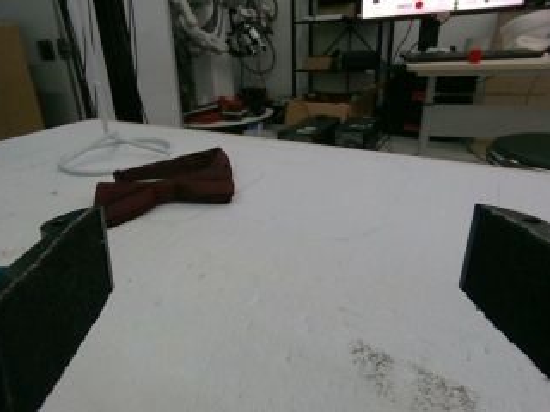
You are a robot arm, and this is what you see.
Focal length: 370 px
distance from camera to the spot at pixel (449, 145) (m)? Close to 2.625 meters.
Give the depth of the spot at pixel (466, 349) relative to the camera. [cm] I'd say 17.0 centimeters.
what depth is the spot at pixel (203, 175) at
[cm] Roughly 33.9 centimeters from the viewpoint.
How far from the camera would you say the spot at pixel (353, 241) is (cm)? About 25.6 centimeters from the camera.
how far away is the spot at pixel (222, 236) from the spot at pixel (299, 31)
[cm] approx 369.5 centimeters
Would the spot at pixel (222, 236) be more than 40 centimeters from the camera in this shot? No.
